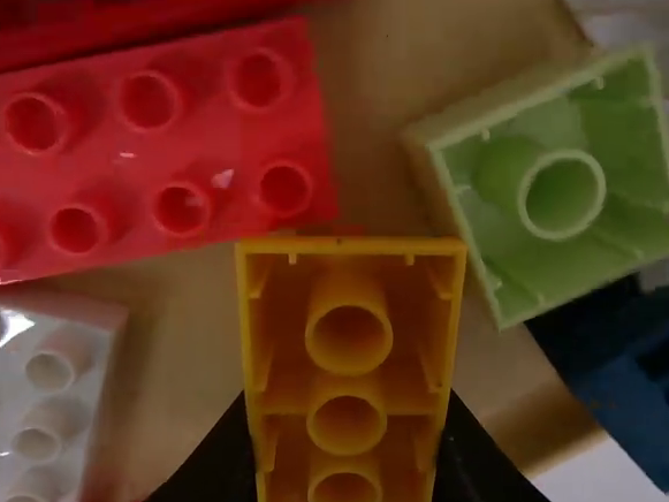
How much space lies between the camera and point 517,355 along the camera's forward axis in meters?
0.100

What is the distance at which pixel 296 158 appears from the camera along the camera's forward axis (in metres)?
0.071

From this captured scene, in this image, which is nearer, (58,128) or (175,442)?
(58,128)

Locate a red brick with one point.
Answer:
[150,157]

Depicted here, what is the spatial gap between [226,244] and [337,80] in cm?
3.7

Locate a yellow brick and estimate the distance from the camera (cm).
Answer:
(347, 374), 6.6 cm

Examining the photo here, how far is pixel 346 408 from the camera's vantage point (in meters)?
0.074

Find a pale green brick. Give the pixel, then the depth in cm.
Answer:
(563, 191), 7.3 cm

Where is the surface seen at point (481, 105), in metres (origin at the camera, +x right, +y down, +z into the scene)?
(0.024, -0.024, 0.073)

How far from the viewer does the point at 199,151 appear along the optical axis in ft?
0.229

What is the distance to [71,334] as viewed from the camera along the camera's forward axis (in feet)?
0.265

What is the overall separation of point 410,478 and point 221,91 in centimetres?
7.1

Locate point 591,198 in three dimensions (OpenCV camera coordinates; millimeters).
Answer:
(41, -8, 70)

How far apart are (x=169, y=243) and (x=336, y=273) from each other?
28mm

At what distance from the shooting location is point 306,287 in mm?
72

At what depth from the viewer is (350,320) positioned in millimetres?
72

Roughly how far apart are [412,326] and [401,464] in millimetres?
25

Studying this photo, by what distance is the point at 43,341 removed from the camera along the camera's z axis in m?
0.080

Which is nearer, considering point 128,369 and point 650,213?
point 650,213

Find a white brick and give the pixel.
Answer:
[33,398]
